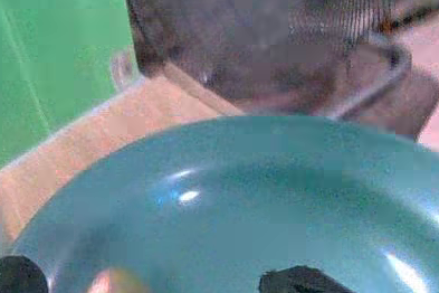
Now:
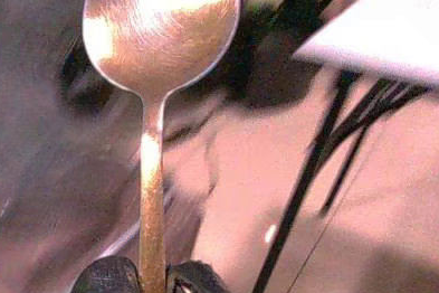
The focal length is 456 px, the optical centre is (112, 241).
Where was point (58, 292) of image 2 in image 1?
hidden
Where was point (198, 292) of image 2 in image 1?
on the gripper
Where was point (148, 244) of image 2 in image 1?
moved
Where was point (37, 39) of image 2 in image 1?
out of view
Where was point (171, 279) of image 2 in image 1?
on the gripper
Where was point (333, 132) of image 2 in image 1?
out of view
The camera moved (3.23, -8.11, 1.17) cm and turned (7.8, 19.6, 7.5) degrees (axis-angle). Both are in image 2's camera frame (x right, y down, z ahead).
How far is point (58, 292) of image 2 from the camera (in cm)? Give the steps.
Match in image 1: hidden, so can't triangulate
Depth by eye: about 65.8 cm
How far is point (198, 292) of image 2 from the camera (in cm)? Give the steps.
Match in image 1: it moves with the camera, so can't triangulate
Depth by eye: about 7.7 cm
